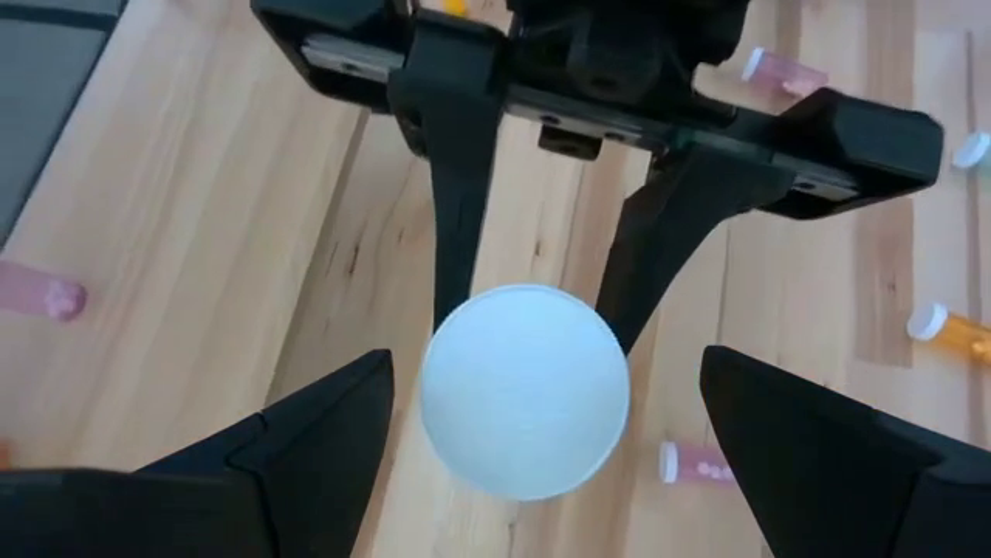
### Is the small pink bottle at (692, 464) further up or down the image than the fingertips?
Down.

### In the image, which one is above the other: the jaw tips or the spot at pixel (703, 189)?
The spot at pixel (703, 189).

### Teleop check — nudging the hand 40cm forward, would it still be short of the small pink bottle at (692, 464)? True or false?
False.

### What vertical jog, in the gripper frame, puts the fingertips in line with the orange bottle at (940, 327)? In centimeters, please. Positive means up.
-8.8

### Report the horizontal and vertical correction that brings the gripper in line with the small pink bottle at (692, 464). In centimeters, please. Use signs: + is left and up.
[-12.4, -18.3]

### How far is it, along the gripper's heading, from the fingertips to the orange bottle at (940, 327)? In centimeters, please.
21.3

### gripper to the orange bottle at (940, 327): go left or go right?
right

